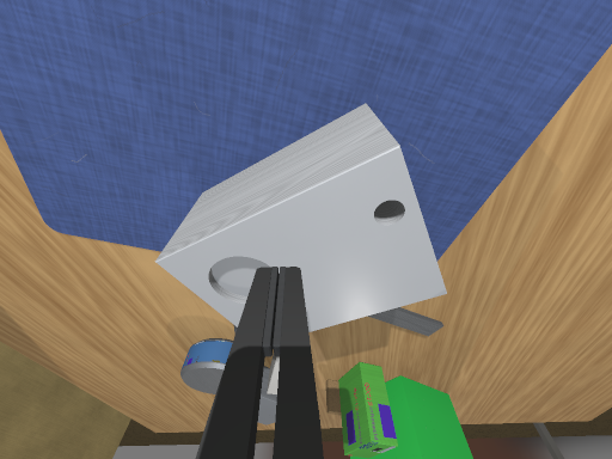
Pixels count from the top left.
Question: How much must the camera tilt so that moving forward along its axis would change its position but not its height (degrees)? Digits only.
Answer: 52

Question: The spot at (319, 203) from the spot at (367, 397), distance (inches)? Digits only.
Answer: 12.0

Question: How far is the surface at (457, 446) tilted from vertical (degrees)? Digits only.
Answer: 0

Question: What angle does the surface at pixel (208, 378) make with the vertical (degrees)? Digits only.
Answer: 90

